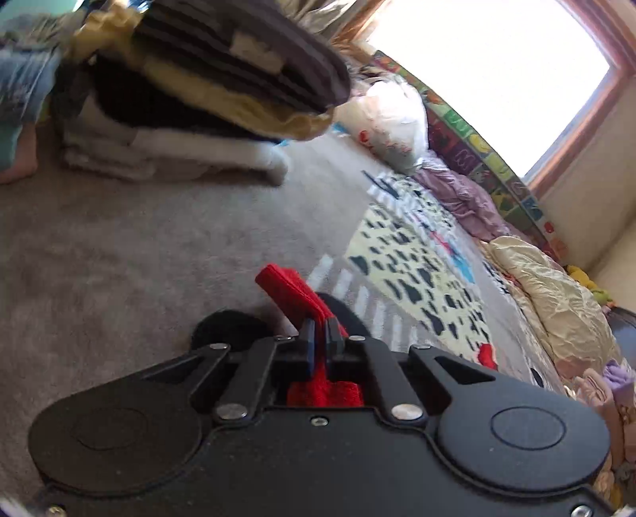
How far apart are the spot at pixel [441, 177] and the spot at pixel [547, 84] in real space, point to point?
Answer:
approximately 112.6 centimetres
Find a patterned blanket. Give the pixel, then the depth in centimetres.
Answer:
[410, 255], 46.8 centimetres
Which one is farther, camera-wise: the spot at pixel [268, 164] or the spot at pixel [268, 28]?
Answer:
the spot at pixel [268, 164]
